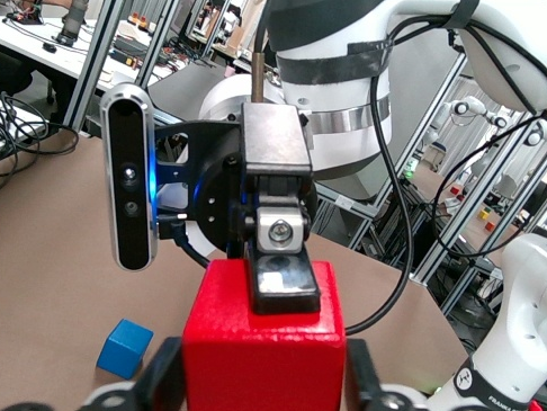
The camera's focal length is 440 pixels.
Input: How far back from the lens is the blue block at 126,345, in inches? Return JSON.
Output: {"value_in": 23.3}
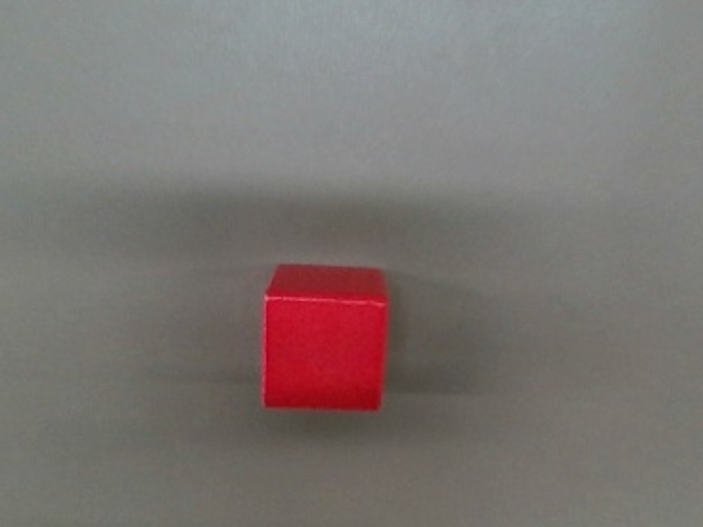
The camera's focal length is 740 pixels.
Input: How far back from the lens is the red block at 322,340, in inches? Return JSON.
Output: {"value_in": 11.5}
